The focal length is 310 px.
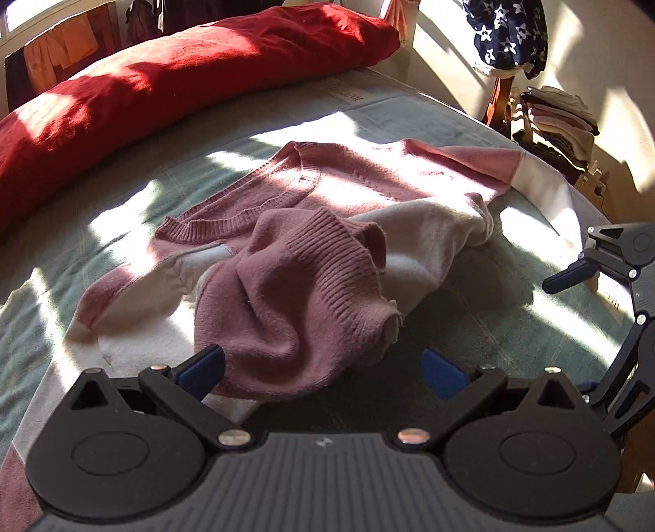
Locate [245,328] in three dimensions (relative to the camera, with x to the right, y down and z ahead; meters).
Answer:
(-0.049, 0.032, 0.184)

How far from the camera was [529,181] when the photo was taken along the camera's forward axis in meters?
0.374

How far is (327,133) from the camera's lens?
1.483ft

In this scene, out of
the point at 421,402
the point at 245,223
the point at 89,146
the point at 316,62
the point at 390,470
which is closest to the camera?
the point at 390,470

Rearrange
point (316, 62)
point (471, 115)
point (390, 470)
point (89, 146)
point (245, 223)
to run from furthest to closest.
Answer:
point (471, 115)
point (316, 62)
point (89, 146)
point (245, 223)
point (390, 470)

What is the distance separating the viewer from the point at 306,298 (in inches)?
7.26

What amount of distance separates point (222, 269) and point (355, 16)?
2.648 ft

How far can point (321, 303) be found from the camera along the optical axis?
0.581 ft

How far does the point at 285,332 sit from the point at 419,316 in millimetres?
133

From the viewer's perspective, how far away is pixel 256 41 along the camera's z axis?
0.492 meters

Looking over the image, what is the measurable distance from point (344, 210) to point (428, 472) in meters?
0.298

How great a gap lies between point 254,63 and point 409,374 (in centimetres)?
58.7

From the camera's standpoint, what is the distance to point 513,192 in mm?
394

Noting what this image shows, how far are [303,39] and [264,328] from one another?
676 millimetres

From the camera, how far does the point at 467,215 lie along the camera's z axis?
0.267 m

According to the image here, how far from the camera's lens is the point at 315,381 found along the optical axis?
0.164 m

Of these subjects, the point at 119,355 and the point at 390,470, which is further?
the point at 119,355

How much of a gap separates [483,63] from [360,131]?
67.6cm

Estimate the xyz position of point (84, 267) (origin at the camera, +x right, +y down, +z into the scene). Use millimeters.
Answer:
(-295, -11, 292)

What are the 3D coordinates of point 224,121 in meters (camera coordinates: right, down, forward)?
(-0.174, -0.273, 0.470)

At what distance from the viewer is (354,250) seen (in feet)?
0.601

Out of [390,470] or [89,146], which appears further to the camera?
[89,146]

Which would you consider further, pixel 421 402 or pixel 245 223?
pixel 245 223
